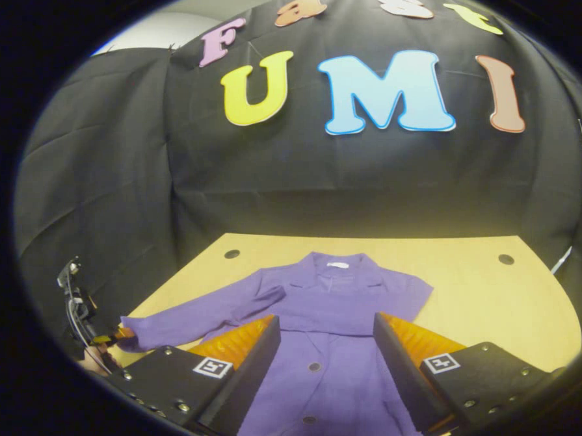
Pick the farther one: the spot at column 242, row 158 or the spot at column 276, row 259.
spot at column 242, row 158

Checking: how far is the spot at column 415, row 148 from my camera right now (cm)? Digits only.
44.1

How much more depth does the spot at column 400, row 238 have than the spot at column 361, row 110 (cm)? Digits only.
8.7

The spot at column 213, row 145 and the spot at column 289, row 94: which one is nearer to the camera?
spot at column 289, row 94

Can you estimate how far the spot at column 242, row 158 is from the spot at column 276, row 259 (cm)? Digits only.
40.4

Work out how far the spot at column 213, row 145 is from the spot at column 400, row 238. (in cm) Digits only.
75.7

